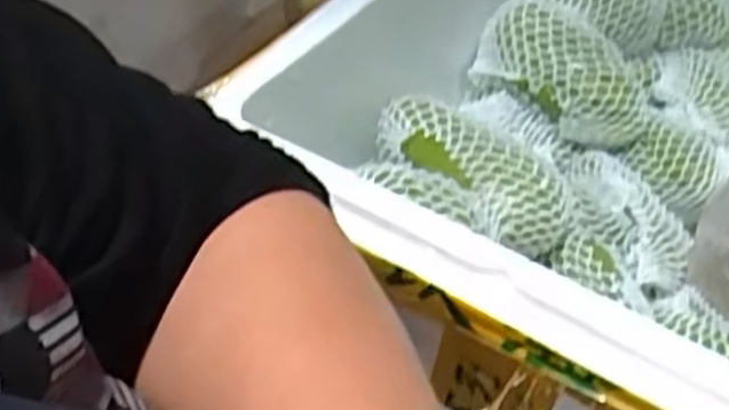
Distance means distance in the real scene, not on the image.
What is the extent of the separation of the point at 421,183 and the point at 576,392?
14.7cm

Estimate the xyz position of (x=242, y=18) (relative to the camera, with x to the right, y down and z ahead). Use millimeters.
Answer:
(-98, -153, 714)

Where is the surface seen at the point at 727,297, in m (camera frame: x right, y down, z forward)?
(0.214, 0.055, 0.483)

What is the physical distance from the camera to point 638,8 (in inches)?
24.15

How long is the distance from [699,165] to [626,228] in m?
0.081

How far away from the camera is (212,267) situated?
0.275 metres

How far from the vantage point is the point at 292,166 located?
0.329m

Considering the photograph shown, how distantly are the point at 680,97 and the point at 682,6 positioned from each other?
0.242 feet

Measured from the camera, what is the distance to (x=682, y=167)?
1.864ft

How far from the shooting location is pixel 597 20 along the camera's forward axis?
0.619m

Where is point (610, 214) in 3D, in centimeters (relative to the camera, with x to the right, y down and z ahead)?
(16.0, 0.6, 53.7)

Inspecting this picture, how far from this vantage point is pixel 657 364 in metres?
0.324

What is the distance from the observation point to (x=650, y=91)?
2.066 feet

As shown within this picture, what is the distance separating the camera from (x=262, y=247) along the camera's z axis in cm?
28.7

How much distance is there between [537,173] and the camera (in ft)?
1.597
